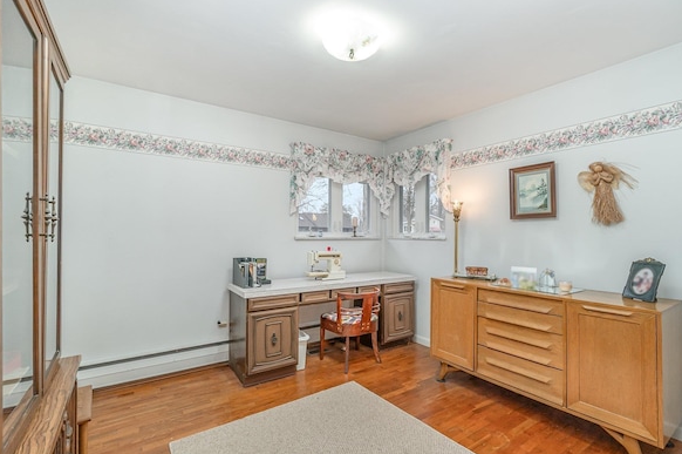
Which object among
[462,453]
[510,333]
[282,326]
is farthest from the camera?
[282,326]

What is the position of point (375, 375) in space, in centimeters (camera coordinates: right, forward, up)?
(32, 304, -137)

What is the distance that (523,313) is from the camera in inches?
95.0

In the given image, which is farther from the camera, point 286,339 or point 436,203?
point 436,203

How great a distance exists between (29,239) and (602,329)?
9.40 feet

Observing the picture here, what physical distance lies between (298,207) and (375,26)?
217 cm

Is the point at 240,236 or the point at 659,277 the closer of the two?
the point at 659,277

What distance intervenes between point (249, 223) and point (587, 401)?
3128mm

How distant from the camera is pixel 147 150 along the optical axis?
302cm

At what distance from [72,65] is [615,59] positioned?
13.0ft

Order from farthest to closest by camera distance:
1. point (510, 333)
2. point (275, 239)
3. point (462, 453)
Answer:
point (275, 239), point (510, 333), point (462, 453)

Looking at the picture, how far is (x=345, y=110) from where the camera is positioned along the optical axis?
3.38m

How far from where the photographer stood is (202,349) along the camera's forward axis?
3.25m

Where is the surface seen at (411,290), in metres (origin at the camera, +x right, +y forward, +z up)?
(0.84, 3.90, -0.75)

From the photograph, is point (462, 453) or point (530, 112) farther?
point (530, 112)

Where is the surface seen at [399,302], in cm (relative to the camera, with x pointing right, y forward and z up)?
(66, 376, -85)

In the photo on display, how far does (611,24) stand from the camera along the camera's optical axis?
75.2 inches

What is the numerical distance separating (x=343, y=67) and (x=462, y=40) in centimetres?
84

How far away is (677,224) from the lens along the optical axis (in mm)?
2102

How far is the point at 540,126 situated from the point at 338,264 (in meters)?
2.31

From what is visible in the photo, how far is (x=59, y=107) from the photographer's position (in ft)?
5.33

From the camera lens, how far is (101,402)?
2596 millimetres

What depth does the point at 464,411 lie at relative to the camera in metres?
2.45
